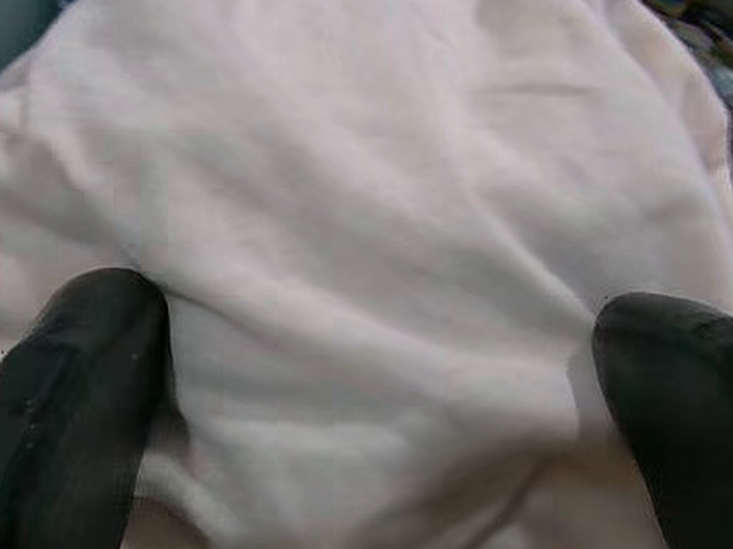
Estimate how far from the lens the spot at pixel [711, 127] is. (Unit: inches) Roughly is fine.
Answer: 6 inches, roughly.
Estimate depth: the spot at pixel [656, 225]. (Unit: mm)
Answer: Roughly 105 millimeters from the viewpoint.
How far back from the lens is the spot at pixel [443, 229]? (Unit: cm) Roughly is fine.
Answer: The spot at pixel [443, 229] sits about 9 centimeters away.
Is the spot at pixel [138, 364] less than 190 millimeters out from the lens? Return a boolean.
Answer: true
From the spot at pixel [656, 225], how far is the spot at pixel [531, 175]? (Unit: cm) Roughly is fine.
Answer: Around 2 centimeters.
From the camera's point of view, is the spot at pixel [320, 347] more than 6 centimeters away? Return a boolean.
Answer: true
